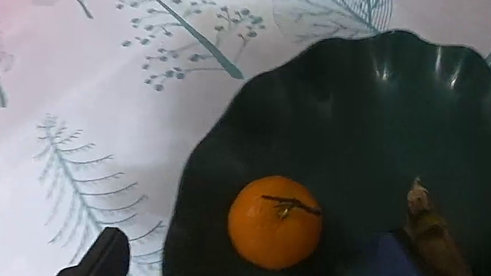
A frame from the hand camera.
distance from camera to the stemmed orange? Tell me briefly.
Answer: It's 0.135 m away.
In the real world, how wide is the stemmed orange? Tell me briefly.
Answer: roughly 0.038 m
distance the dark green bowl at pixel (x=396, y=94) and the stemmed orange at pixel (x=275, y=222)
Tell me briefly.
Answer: roughly 0.102 m
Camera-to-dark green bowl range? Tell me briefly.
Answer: Roughly 0.182 m from the viewpoint.
